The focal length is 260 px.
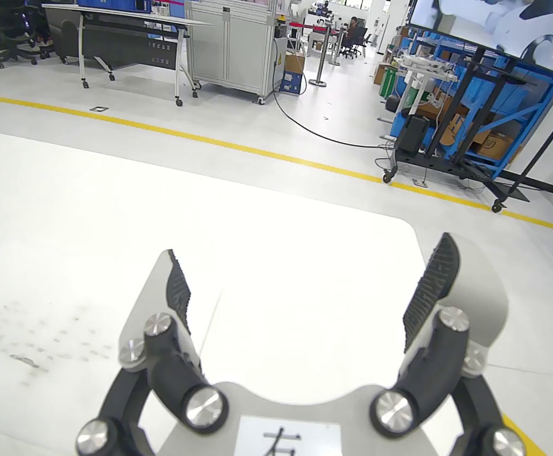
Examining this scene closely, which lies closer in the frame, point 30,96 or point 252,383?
point 252,383

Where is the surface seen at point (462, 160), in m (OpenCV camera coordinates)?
(1.634, -0.598, 2.126)

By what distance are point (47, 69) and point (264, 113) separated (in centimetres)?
272.0

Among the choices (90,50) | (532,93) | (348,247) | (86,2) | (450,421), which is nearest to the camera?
(450,421)

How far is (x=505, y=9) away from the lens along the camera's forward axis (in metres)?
1.38

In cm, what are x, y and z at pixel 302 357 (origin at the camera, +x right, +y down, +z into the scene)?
(3.2, 14.3, 28.2)

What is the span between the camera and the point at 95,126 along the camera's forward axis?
2.08 meters

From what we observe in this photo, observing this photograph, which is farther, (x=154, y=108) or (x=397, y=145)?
(x=154, y=108)

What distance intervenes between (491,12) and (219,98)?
2462mm

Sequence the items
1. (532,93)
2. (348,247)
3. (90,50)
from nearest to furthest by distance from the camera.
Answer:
(348,247) < (532,93) < (90,50)

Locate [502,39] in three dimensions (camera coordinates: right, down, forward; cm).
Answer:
(145.6, -122.6, 147.3)

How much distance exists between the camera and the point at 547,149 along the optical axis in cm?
217.6

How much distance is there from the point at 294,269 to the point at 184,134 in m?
2.15

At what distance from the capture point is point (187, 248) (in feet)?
1.23

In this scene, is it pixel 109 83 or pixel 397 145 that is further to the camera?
pixel 109 83

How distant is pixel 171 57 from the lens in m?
2.52

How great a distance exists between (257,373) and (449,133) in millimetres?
2971

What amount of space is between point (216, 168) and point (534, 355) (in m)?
2.06

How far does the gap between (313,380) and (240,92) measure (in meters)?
3.49

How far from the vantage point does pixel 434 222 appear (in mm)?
1710

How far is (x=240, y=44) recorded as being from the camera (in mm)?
2724

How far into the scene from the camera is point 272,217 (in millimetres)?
449

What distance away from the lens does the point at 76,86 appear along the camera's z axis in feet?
8.68
